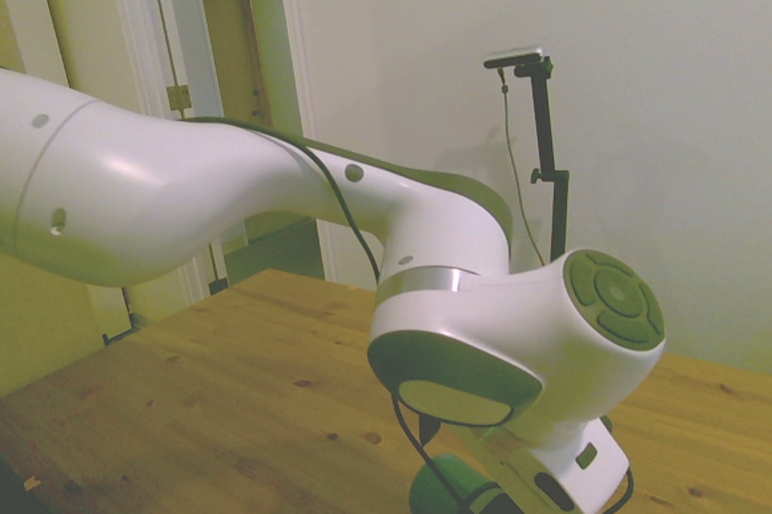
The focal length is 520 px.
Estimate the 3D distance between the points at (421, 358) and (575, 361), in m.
0.09
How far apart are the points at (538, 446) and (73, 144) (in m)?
0.36
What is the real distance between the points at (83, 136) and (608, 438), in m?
0.42
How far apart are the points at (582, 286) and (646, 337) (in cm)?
4.2
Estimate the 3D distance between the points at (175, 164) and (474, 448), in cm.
36.1
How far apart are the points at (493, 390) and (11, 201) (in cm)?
28.7
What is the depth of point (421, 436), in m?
0.56
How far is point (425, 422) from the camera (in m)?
0.54
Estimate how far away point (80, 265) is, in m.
0.29
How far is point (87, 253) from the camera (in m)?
0.28
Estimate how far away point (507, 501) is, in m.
0.47
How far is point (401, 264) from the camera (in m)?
0.36
